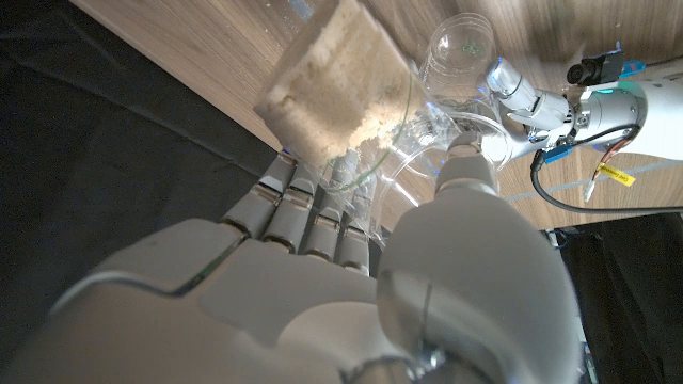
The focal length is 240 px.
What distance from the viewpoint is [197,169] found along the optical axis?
426 mm

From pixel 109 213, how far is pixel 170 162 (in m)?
0.107

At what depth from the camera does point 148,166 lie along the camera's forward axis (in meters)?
0.375

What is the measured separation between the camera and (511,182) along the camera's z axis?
1.828 feet

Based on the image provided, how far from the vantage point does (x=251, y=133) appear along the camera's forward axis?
0.526m

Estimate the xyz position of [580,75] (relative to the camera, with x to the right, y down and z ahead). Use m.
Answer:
(0.194, -0.096, 0.196)

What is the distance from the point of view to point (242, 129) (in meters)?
0.513

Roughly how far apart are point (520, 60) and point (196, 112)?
53.9 cm

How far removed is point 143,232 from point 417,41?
470 mm

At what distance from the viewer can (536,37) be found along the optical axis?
0.303 metres

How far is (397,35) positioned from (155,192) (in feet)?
1.388

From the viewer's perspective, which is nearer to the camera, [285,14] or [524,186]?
[285,14]

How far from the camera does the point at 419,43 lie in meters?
0.329

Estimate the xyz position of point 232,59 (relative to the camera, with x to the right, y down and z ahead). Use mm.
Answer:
(-186, -214, 388)

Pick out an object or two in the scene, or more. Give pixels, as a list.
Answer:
- clear cup (459,48)
- sugar cup (352,117)

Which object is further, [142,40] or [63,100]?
[142,40]

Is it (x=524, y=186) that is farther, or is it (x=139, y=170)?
(x=524, y=186)

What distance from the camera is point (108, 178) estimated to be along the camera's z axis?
0.339m
